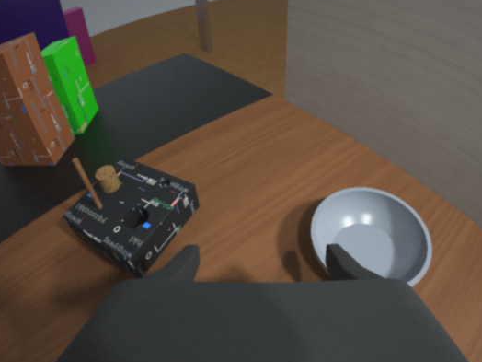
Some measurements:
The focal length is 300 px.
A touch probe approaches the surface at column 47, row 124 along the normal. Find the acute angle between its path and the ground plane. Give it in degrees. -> Approx. 0 degrees
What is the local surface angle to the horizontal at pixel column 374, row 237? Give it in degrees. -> Approx. 0 degrees
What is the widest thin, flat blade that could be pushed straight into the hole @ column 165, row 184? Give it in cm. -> Approx. 0.9 centimeters
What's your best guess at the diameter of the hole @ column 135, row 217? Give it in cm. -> Approx. 2.1 centimeters
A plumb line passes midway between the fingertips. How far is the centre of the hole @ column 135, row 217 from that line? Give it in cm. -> Approx. 10.3 centimeters
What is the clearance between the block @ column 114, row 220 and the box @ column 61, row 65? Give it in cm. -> Approx. 13.1 centimeters
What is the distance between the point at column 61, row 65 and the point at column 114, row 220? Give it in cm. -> Approx. 21.6 centimeters
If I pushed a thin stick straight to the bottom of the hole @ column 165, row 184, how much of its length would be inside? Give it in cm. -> Approx. 0.5 centimeters
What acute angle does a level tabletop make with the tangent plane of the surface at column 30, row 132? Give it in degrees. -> Approx. 90 degrees
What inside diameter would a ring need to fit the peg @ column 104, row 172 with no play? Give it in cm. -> Approx. 1.7 centimeters
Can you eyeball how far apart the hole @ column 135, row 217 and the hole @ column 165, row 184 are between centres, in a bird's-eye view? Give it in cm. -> Approx. 3.8 centimeters
